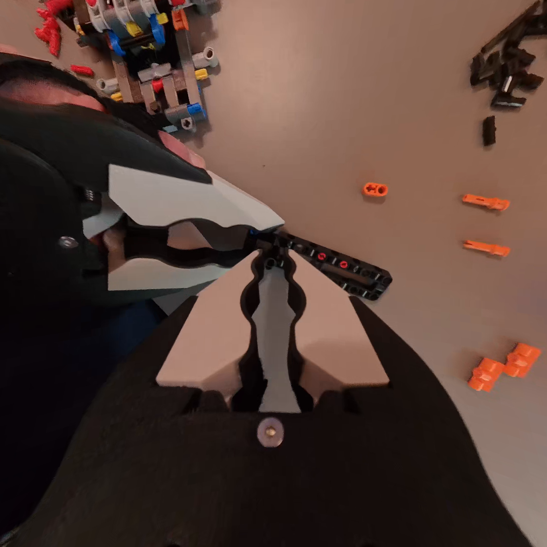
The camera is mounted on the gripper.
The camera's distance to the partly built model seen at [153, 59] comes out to 6.2 inches.
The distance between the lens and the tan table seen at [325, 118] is 6.2 inches.
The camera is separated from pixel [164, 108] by 6.6 inches.
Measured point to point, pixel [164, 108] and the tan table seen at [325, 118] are 4.6 inches apart.
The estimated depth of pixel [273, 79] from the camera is 6.2 inches.
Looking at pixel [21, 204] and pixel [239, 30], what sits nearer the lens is pixel [21, 204].
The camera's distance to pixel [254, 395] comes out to 8.0 inches.
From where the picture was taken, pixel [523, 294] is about 6.3 inches away.
